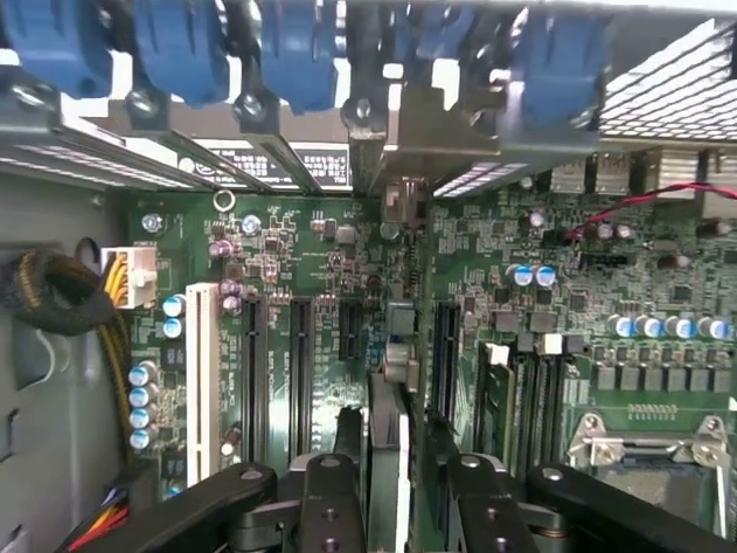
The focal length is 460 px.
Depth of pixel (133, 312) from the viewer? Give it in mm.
Close to 195 mm.

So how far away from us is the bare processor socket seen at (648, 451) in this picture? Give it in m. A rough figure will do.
It's about 0.20 m away.

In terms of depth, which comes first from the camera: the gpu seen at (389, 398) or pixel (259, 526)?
Pixel (259, 526) is nearer the lens.

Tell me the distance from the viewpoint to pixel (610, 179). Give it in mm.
Roughly 181 mm from the viewpoint.

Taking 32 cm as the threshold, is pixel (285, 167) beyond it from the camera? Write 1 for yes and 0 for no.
0

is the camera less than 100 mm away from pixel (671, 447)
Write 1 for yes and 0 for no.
0

